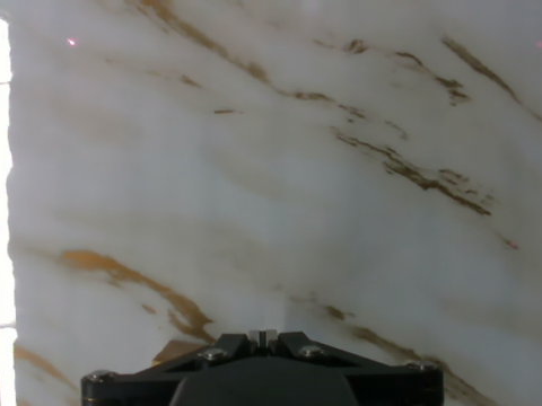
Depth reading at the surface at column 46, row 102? 284 millimetres
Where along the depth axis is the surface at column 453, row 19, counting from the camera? 256 millimetres
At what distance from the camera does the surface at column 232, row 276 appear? 281 millimetres
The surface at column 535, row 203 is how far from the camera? 259 millimetres
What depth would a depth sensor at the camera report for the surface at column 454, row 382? 271 millimetres
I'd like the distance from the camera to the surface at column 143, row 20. 274 millimetres
